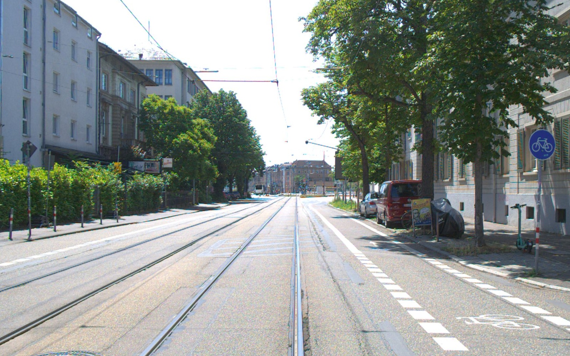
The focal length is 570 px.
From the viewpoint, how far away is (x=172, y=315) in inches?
278

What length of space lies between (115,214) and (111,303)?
26993 millimetres

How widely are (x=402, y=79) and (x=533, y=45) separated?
21.8 feet

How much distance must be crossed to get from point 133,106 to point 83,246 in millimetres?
47038

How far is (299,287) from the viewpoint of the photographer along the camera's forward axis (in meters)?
9.50

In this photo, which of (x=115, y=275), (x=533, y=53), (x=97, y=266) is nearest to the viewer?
(x=115, y=275)

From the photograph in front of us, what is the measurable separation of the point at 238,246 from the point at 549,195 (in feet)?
37.9

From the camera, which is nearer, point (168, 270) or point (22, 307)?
point (22, 307)

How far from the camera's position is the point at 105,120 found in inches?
2065

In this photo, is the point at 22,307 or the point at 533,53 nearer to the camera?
the point at 22,307

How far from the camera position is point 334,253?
1452 centimetres

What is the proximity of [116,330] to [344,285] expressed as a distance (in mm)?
4223

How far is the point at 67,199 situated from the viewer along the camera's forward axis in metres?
27.9

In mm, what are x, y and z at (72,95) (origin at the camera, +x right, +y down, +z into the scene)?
(-15881, -5839, 43741)

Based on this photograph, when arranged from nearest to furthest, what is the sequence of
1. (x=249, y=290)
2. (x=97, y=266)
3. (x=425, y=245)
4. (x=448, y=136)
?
(x=249, y=290)
(x=97, y=266)
(x=448, y=136)
(x=425, y=245)

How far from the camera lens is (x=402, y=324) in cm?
657

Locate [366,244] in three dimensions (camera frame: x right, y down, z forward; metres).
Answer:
(2.52, 1.96, 17.65)

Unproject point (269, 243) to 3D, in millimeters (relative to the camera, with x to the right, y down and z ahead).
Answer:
(-469, 1870, 17327)

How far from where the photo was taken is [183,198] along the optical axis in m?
57.1

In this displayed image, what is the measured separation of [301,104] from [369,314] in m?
32.6

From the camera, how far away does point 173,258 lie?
1316 cm

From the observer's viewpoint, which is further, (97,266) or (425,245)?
(425,245)

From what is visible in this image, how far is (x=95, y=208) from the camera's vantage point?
3270 centimetres
